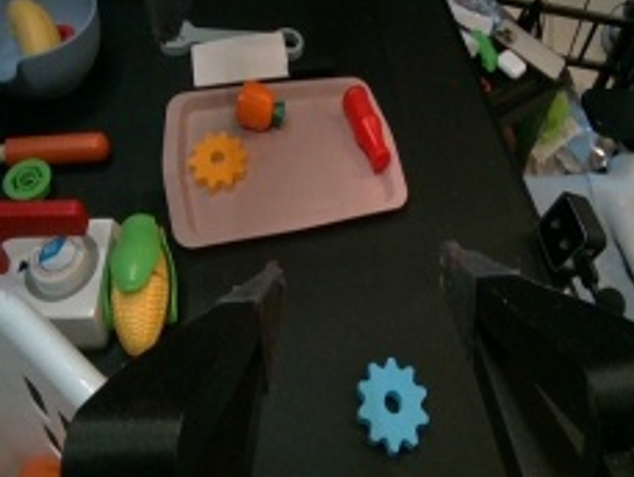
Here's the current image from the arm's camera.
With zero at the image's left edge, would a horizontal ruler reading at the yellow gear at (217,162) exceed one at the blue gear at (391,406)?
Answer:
No
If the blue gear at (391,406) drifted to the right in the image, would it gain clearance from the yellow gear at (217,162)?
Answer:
Yes
